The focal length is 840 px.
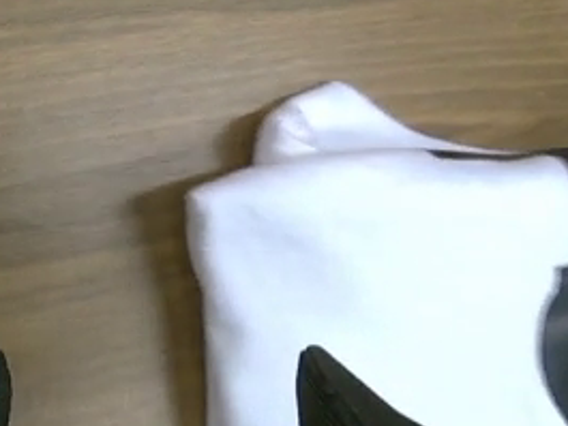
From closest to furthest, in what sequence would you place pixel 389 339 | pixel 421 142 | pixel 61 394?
1. pixel 61 394
2. pixel 389 339
3. pixel 421 142

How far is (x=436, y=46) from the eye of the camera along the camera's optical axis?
0.848 feet

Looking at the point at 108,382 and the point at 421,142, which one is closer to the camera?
the point at 108,382

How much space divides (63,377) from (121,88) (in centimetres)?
7.4

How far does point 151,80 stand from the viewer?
21.3 centimetres

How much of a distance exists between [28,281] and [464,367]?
0.394 ft

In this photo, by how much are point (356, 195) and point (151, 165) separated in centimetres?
5.4

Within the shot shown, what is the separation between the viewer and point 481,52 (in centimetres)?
26.7

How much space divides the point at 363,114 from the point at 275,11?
37 millimetres

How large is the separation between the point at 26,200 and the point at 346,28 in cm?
10.3

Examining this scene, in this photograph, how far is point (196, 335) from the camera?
221 millimetres

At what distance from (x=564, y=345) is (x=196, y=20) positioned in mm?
139

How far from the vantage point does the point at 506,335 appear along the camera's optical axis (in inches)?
9.50

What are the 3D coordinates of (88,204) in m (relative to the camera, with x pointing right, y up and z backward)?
(-0.049, 0.002, -0.206)

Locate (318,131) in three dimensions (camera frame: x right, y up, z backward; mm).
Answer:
(9, 22, -231)

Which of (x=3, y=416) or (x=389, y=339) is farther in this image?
(x=389, y=339)

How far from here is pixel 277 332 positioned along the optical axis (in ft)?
0.692

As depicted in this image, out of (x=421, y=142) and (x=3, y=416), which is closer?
(x=3, y=416)

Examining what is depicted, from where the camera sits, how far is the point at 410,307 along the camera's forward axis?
226 mm

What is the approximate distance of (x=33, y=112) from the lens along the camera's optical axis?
19.8cm

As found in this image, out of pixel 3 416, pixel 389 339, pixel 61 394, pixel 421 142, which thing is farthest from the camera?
pixel 421 142

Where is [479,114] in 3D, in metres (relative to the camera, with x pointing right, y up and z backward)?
(0.059, 0.030, -0.267)

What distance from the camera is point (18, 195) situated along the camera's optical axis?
0.645 feet
